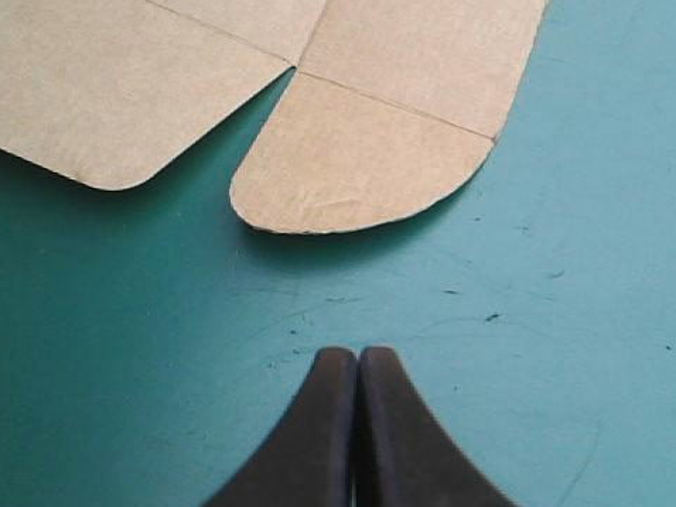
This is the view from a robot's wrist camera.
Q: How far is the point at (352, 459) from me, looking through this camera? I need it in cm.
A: roughly 10.0 cm
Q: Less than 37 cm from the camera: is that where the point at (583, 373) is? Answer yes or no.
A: yes
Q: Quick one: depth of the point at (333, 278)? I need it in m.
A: roughly 0.260 m
